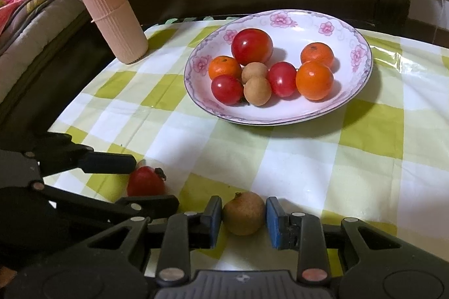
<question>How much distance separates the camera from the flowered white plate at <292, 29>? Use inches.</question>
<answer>about 10.6 in</answer>
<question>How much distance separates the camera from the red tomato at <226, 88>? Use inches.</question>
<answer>about 8.3 in</answer>
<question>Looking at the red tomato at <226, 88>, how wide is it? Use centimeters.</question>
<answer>about 3.0 cm</answer>
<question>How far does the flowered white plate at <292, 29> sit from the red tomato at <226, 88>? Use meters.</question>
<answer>about 0.131 m</answer>
